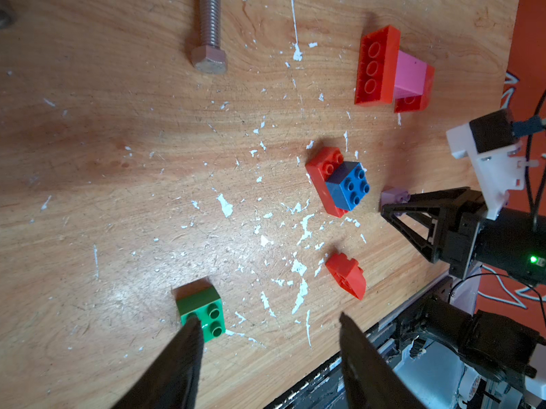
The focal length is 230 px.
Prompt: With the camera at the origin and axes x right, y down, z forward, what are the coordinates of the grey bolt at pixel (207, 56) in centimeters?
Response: [-3.7, -8.4, 14.5]

